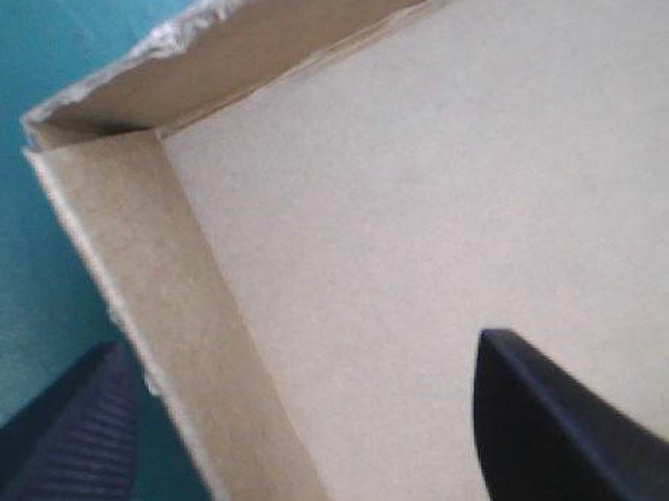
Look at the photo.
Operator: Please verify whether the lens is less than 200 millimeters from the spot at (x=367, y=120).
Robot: no
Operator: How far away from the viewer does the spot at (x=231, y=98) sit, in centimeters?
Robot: 23.2 centimeters
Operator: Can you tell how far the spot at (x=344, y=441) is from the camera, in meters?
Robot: 0.259 meters
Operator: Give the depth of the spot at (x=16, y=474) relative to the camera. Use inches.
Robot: 3.1 inches
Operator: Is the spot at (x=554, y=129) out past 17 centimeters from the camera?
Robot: yes
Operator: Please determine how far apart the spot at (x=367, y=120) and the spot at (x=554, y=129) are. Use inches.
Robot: 2.5 inches
